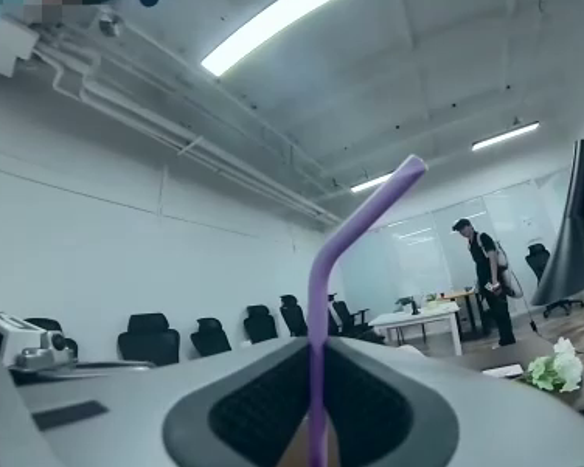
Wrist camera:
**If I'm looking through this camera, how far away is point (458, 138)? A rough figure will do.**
12 ft, roughly.

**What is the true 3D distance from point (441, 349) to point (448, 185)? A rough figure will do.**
~10 ft

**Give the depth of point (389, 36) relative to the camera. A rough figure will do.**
I'd say 7 ft.

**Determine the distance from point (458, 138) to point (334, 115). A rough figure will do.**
Just about 9 ft.

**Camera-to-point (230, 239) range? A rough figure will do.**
Estimated at 10 ft.

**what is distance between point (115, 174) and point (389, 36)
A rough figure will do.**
Around 11 ft.

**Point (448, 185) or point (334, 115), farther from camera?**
Point (448, 185) is further.

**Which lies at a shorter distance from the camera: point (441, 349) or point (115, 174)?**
The closer one is point (115, 174).

